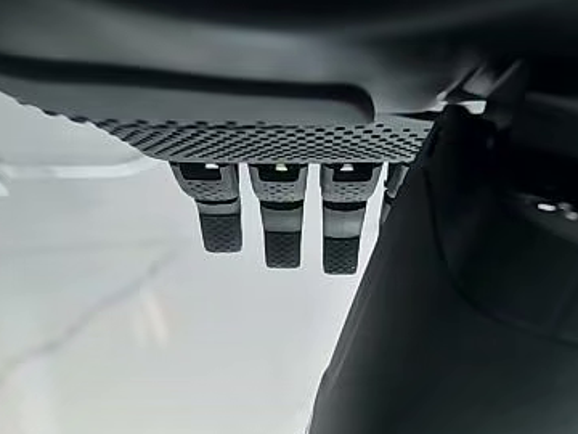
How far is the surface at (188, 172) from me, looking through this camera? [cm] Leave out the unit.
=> 13
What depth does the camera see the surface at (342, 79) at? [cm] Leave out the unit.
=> 6
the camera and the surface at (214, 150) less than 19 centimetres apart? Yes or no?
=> Yes.
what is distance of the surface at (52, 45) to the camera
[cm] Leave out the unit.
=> 6
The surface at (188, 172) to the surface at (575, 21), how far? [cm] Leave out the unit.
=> 10
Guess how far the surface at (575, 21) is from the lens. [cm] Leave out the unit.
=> 5
